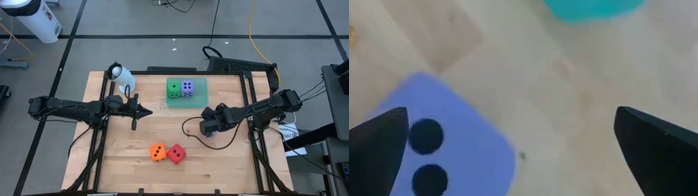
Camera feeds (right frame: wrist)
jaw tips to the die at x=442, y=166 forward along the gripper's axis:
2.1 cm.
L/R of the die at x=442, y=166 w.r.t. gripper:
Left.
